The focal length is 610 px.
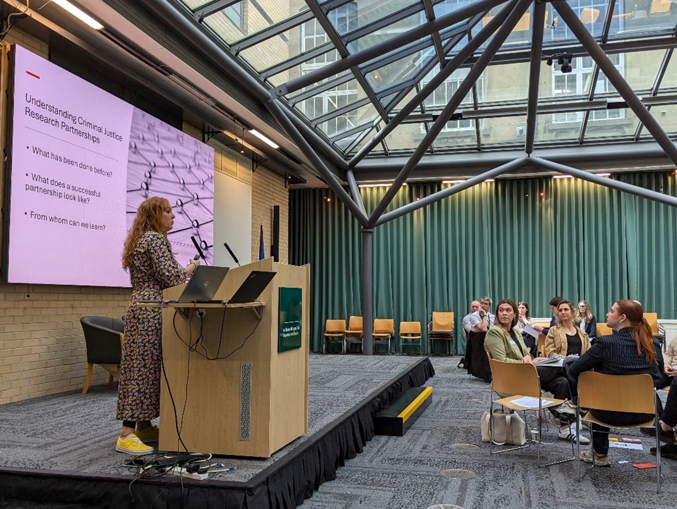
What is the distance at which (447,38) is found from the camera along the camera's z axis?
886 centimetres

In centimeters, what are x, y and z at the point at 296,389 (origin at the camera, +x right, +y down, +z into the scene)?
(-26, 86, 383)

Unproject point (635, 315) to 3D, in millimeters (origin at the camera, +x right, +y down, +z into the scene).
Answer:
(2100, 429, 4214)

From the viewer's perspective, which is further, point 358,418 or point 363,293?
point 363,293

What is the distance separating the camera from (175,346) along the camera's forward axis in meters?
3.53

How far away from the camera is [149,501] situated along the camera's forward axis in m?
3.05

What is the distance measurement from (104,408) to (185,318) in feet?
8.78

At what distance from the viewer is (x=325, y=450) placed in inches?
159

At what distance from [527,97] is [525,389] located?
722 centimetres

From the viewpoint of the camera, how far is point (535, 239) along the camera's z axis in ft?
42.5

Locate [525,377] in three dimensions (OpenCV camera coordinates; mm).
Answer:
(1452, 955, 4652)

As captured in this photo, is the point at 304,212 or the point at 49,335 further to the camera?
the point at 304,212

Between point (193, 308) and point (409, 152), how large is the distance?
9975 mm

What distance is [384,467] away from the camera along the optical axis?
444 centimetres

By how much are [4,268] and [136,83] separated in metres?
3.28

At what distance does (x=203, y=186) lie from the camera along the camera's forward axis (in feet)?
30.6

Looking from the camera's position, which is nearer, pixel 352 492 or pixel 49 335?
pixel 352 492

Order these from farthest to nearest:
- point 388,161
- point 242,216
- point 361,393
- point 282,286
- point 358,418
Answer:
1. point 388,161
2. point 242,216
3. point 361,393
4. point 358,418
5. point 282,286

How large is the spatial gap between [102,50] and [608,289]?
10.4 metres

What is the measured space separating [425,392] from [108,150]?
4644 mm

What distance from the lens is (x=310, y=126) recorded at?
10.7m

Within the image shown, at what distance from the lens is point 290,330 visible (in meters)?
3.66

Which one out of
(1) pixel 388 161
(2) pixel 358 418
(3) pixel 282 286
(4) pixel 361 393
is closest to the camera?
(3) pixel 282 286
